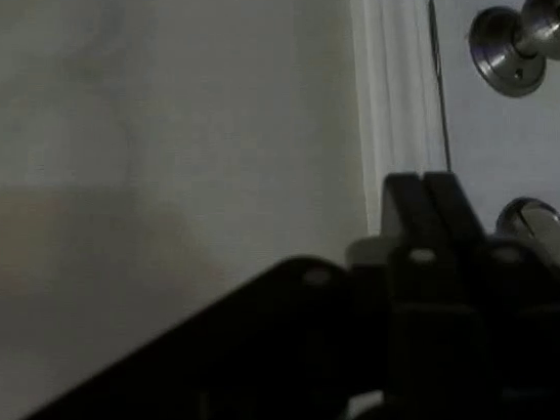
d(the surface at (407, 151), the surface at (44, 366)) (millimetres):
265
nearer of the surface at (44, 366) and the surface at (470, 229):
surface at (470, 229)
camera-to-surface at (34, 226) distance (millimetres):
408
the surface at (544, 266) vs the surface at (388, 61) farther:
surface at (388, 61)
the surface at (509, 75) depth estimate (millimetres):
564
